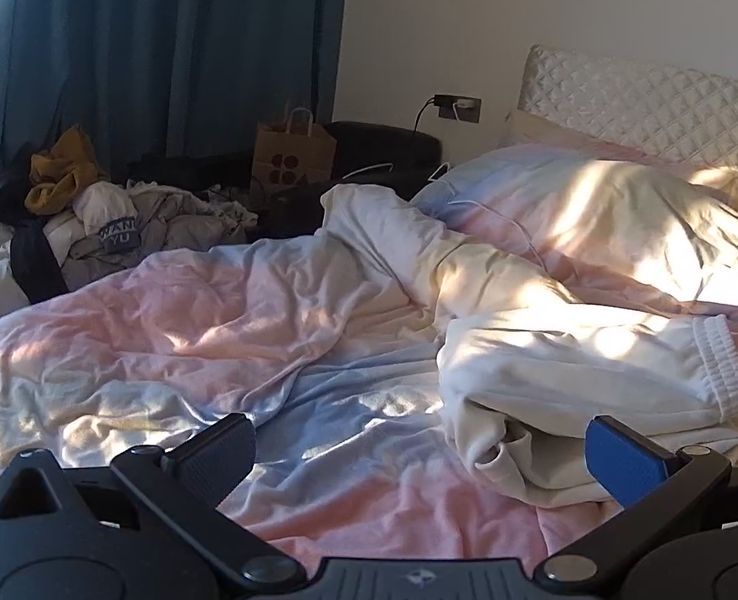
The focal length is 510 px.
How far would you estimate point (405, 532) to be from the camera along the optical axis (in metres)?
0.415

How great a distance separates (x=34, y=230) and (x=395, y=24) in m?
1.504

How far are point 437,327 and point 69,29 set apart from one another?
4.972 feet

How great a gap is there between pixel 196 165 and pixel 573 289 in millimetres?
1424

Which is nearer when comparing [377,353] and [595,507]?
[595,507]

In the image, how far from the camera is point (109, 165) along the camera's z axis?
159.4 centimetres

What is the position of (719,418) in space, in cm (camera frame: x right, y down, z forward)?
(34.4, 12.0, 41.1)

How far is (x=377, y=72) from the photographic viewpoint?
196.0cm

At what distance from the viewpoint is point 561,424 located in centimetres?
48.5

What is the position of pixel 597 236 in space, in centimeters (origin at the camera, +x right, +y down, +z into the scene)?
(40.3, -11.4, 84.1)

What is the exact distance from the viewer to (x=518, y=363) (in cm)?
52.0

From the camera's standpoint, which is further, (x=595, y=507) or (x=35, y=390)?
(x=35, y=390)

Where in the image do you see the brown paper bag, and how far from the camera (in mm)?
[294, 155], 1808 mm

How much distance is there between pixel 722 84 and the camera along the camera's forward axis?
104.3 centimetres

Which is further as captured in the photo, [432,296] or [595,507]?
[432,296]

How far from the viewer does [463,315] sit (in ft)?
2.480

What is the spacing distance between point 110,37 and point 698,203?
179.8 cm

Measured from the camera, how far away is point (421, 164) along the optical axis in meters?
1.808
